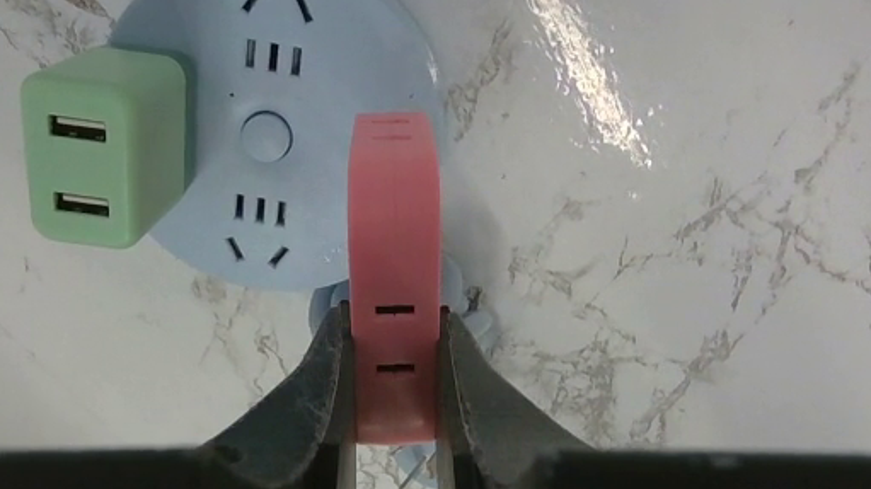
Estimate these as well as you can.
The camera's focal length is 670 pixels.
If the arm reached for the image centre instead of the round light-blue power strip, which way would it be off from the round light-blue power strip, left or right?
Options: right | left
right
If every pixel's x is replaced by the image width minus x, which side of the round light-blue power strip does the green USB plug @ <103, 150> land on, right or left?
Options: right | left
right
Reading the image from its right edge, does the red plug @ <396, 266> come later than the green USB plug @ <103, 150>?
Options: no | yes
no
